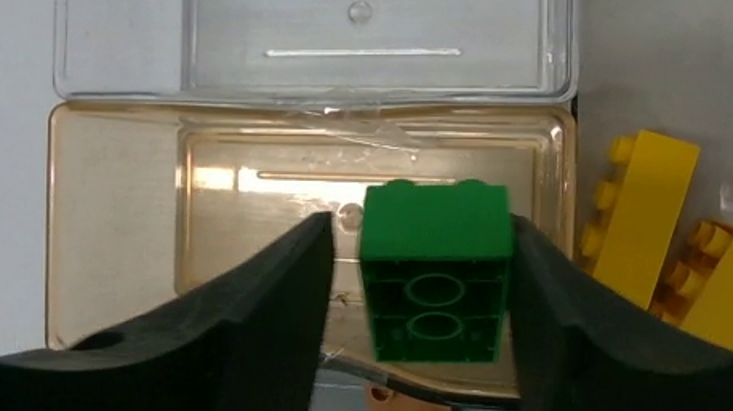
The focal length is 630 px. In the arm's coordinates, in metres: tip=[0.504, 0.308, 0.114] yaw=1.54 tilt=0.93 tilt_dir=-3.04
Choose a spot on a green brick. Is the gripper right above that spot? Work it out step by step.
Green brick: pixel (436, 242)
Spot straight below the gripper: (416, 231)
Offset right in the image: about 0.009 m
Offset up in the image: about -0.001 m
Image right, in the arm's axes = (cos(yaw), sin(yaw)) = (cos(1.54), sin(1.54)) = (0.031, 1.000)
Image up, in the arm's axes = (-sin(yaw), cos(yaw)) = (-1.000, 0.031)
Move = offset right * image right + offset up * image up = 0.009 * (0.031, 1.000) + (-0.001) * (-1.000, 0.031) = (0.001, 0.009) m
Goal = tip + move = (0.504, 0.308) + (0.001, 0.009) = (0.505, 0.317) m
Length of the move = sqrt(0.001^2 + 0.009^2) = 0.009 m
Lined up (within 0.02 m)? 0.009 < 0.02, so yes
